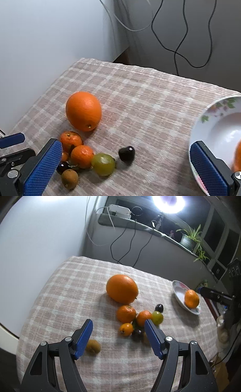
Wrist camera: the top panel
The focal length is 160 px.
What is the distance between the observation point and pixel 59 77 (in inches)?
17.50

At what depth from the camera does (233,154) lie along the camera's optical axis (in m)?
0.177

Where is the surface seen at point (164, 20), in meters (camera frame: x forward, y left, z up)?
(0.495, -0.156, 0.275)

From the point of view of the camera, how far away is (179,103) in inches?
10.81

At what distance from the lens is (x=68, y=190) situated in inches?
8.28

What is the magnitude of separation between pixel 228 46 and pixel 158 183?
1.638 feet

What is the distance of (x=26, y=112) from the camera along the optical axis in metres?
0.376

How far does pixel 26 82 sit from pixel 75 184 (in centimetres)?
31.4

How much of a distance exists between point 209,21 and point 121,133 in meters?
0.442

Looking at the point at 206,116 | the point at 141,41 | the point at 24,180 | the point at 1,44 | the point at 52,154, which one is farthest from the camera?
the point at 141,41

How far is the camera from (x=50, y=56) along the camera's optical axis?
16.78 inches

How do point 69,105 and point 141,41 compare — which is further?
point 141,41

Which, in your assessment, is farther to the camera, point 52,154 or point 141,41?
point 141,41

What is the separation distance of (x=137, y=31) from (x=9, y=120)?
0.576 m

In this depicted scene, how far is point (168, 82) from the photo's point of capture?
0.318 metres

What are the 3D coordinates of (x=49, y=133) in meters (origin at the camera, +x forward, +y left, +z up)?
(0.303, 0.149, -0.074)

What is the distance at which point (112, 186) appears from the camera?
203mm

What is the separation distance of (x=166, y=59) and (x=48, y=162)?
614 mm

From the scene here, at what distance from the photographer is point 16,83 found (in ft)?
1.175

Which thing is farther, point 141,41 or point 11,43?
point 141,41

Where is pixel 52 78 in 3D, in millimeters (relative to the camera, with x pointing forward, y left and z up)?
(450, 209, 60)

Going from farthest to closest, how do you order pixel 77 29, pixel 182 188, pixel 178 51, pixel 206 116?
pixel 178 51, pixel 77 29, pixel 206 116, pixel 182 188

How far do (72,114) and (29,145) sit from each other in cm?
14.2
